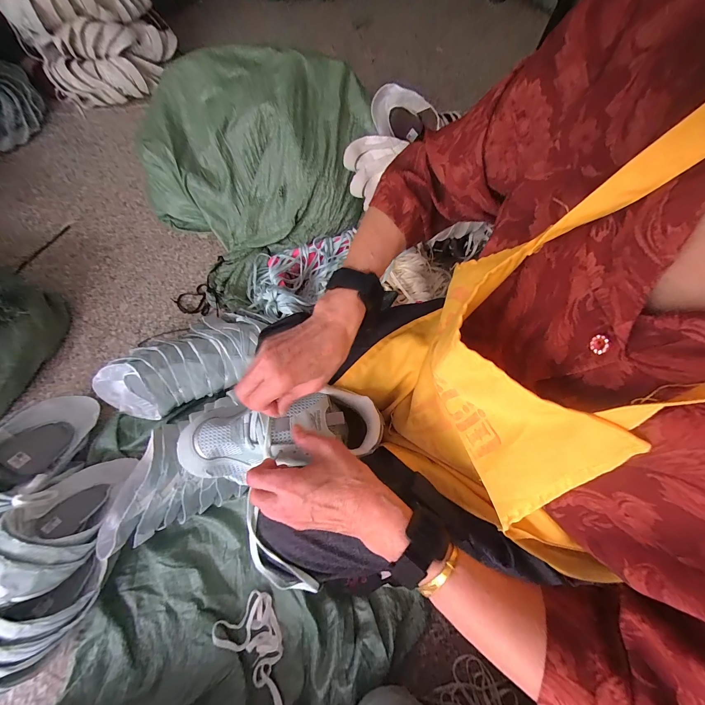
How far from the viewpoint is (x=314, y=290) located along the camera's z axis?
2.717ft

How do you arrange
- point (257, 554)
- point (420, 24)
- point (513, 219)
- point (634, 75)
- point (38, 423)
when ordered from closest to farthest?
1. point (634, 75)
2. point (513, 219)
3. point (257, 554)
4. point (38, 423)
5. point (420, 24)

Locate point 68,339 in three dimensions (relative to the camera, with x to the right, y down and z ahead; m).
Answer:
(-0.799, -0.036, 0.841)

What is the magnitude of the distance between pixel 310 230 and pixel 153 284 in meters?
0.509

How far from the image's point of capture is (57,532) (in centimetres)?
58.7

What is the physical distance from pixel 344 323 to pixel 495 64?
1602 mm

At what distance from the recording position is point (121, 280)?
0.914 meters

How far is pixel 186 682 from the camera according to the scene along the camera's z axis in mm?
567

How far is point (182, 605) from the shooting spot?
61.6 cm

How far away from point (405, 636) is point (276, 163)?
3.654ft

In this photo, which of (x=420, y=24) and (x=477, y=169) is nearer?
(x=477, y=169)

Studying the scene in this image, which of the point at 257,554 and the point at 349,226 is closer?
the point at 257,554

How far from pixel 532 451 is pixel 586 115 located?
9.03 inches

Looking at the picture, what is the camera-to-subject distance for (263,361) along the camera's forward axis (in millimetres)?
301

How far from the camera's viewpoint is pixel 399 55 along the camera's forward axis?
117.9cm

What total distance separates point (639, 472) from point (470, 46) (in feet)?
5.268

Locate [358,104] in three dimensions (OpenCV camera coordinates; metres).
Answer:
(0.014, -0.564, 0.680)

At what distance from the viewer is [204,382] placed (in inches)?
27.01

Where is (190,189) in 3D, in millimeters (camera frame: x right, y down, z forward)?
(-446, -449, 824)

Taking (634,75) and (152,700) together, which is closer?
(634,75)

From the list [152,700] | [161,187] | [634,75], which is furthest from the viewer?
[161,187]

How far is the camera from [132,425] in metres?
0.731

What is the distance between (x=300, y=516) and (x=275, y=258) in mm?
679
